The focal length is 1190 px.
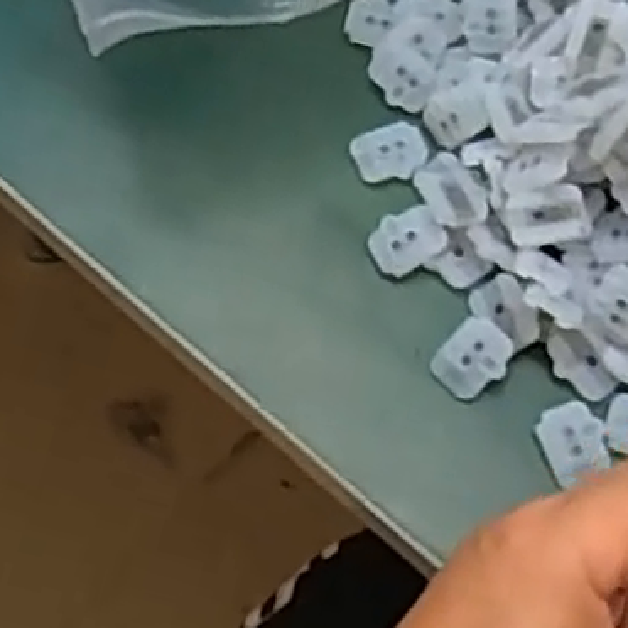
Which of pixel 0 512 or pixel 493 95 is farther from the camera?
pixel 0 512

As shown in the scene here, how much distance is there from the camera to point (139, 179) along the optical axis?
0.385m

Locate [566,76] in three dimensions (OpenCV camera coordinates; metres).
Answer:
(0.074, -0.070, 0.342)

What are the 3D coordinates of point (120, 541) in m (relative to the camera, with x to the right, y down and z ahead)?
(-0.165, 0.194, 1.052)

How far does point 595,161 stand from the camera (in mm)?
326

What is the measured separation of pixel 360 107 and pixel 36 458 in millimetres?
746

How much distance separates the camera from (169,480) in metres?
1.059

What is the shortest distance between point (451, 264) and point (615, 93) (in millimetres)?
68

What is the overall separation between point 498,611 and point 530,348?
4.39 inches

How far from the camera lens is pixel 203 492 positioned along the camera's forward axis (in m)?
1.058

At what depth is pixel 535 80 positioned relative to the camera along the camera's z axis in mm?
346

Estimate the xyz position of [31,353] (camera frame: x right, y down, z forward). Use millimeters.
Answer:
(-242, 33, 1049)

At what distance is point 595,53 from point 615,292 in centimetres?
7.1

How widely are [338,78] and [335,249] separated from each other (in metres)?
0.060

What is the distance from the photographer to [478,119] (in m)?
0.351

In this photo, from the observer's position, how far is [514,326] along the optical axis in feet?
1.090

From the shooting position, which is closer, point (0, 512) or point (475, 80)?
point (475, 80)

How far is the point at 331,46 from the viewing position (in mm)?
381

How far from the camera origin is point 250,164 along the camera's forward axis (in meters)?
0.379

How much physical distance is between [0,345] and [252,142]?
0.714 metres
